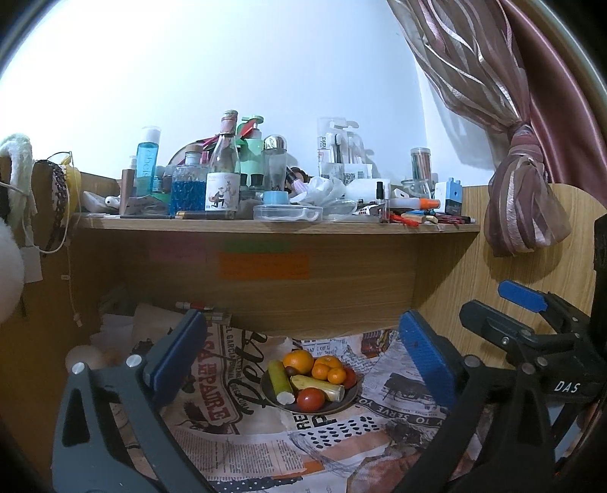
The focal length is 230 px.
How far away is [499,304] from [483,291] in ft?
0.168

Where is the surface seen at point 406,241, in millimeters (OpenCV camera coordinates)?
(282, -10, 598)

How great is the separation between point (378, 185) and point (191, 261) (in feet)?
1.374

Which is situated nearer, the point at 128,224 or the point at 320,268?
the point at 128,224

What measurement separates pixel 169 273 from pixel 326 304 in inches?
15.39

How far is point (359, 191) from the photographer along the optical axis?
39.4 cm

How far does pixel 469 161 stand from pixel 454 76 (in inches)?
9.29

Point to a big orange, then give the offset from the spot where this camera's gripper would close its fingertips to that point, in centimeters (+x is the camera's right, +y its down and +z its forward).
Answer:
(299, 361), offset (-0.9, 20.7, 31.3)

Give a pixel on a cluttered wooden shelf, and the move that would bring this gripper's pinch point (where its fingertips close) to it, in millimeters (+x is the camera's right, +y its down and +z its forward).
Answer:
[266,226], offset (-48, -59, 168)

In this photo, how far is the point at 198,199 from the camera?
1.034 feet

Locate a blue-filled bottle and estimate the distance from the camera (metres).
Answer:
(187,190), 0.309 metres

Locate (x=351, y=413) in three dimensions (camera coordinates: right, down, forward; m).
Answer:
(0.087, 0.309, 0.341)

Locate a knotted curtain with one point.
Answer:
(526, 197)

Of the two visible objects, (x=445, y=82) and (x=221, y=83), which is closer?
(x=445, y=82)

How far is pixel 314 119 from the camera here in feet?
1.697

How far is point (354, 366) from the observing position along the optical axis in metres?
0.512

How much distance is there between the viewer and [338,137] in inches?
18.43

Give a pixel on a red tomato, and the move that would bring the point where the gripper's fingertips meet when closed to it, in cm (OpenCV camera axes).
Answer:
(309, 399), offset (1.1, 23.0, 20.6)

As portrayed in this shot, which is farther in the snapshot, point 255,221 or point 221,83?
point 221,83

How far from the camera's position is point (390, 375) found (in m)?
0.448

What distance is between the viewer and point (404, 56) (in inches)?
21.13

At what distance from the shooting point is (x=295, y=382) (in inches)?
15.69
